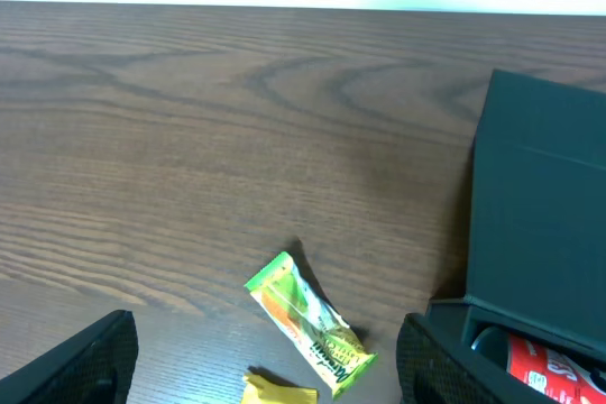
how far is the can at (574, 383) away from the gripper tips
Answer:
25.1 centimetres, roughly.
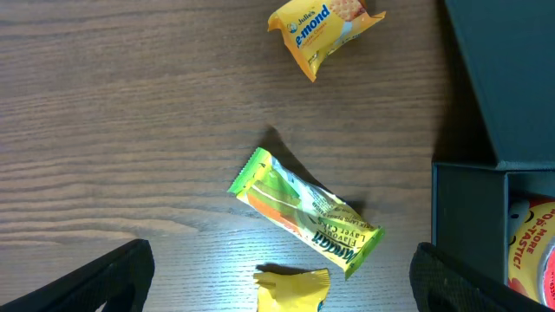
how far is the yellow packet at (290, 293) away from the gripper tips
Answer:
15.3 centimetres, roughly.
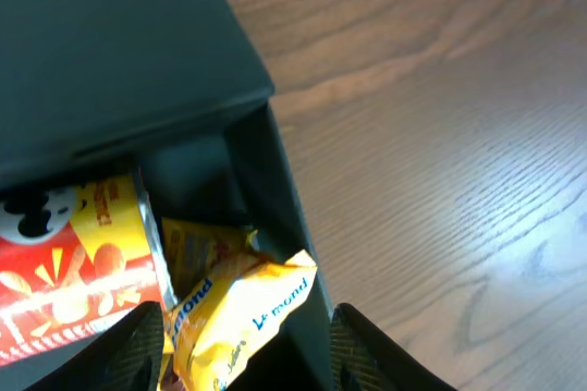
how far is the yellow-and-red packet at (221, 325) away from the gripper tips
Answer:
4.5 centimetres, roughly.
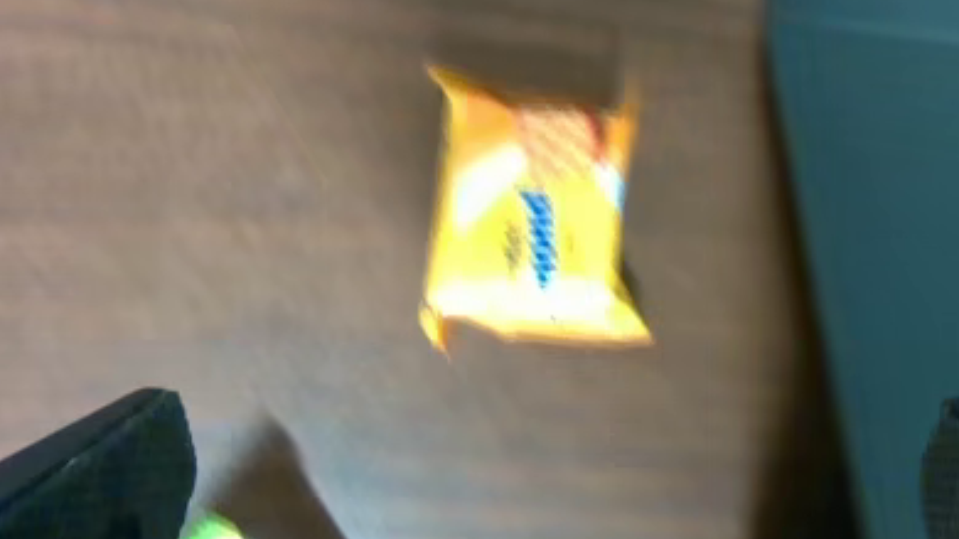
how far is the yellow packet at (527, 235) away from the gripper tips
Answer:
11.6 centimetres, roughly.
